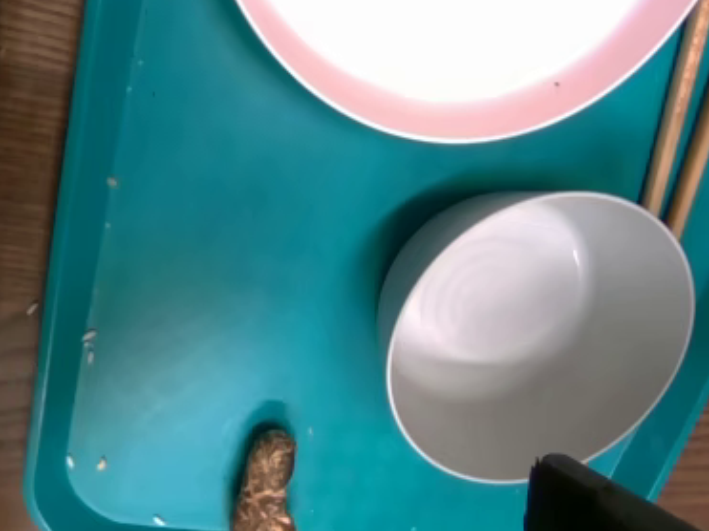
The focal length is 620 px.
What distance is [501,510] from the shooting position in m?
0.333

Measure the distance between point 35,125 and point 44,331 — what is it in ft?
0.252

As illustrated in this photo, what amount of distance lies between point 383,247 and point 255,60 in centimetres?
9.1

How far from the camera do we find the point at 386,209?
0.257m

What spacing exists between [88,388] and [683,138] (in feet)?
0.888

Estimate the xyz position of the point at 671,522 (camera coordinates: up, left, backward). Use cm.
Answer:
(-2.9, -3.6, -7.7)

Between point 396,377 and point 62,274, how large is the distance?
13.6 centimetres

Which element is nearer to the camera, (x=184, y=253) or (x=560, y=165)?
(x=184, y=253)

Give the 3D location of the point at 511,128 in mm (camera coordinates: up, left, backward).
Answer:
(50, -56, -238)

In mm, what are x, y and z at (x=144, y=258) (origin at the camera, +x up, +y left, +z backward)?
(3, 82, -234)

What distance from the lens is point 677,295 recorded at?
0.255 metres

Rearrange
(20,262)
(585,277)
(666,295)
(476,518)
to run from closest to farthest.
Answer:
(20,262) < (666,295) < (585,277) < (476,518)

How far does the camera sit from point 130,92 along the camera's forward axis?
0.212 metres

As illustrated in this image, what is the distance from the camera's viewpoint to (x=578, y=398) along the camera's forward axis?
0.927 ft

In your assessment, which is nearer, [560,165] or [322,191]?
[322,191]

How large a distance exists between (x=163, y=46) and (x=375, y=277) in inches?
4.91

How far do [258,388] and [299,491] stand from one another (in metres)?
0.062

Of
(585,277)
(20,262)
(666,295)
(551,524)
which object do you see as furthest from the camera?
(585,277)

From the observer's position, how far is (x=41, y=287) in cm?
22.9

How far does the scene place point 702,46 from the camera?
0.264 metres

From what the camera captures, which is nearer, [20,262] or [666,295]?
[20,262]

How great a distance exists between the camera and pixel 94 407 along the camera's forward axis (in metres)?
0.250

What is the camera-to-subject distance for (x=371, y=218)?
256 millimetres
